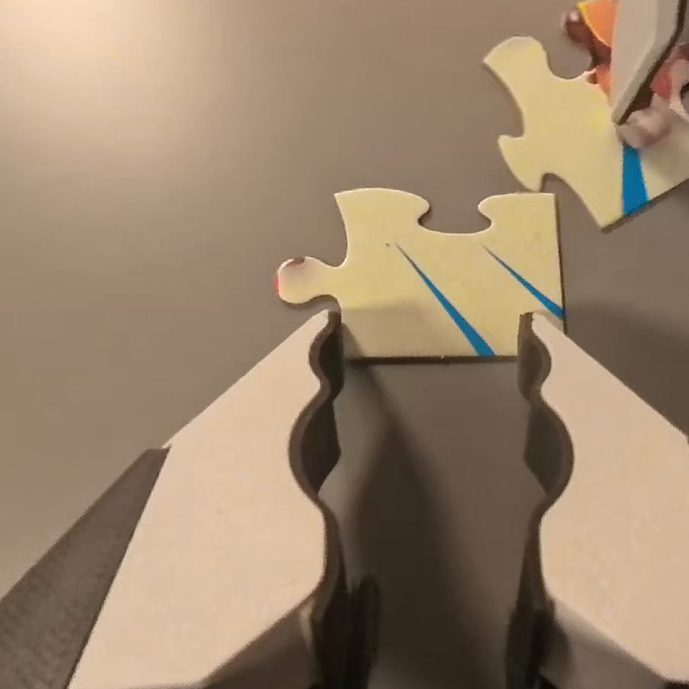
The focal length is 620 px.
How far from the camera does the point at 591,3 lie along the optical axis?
175mm

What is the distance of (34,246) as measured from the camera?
0.171 meters

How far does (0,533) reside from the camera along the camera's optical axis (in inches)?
5.97

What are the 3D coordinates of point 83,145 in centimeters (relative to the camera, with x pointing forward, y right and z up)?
(17.8, -6.6, 5.1)

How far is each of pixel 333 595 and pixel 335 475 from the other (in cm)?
7.5

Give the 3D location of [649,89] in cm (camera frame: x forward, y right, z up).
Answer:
(16.6, 8.6, 7.1)

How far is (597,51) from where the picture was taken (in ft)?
0.562

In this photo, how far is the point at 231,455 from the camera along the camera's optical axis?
0.095 metres

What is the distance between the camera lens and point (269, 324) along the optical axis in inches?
6.27

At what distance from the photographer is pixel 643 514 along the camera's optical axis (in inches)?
2.99

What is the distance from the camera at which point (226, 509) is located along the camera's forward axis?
0.279ft

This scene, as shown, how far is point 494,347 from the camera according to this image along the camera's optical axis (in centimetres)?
15.1

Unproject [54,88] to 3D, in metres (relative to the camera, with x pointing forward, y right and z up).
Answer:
(0.183, -0.074, 0.067)
